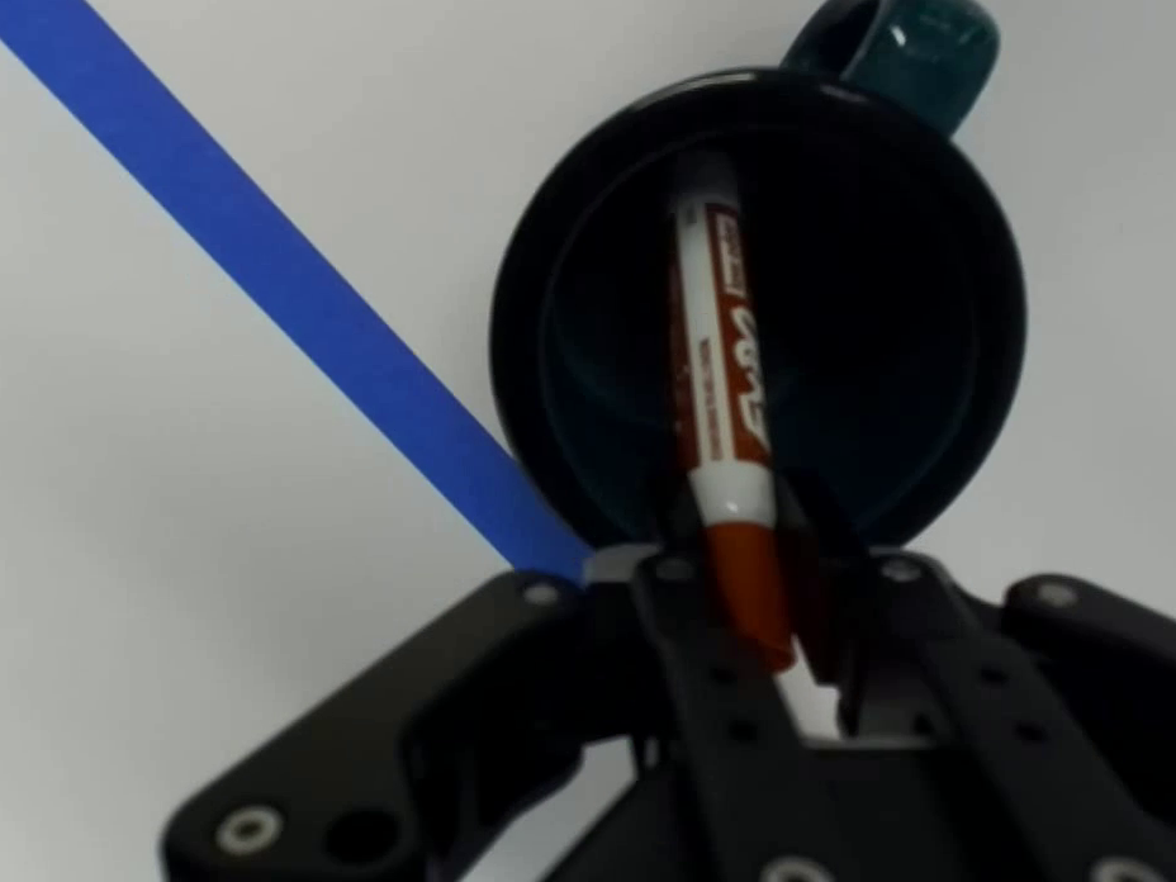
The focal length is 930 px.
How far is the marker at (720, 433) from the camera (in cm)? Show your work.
Real size ≈ 1.6 cm
Edges: (678, 439), (766, 428)
Size in the image = √((766 - 678)² + (439 - 428)²) = 89 px
Distance from the camera = focal length · real size / size in the image = 930 · 1.6 / 89 = 16.7 cm
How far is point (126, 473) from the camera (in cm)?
27.2
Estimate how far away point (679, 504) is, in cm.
15.2
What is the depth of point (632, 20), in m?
0.238
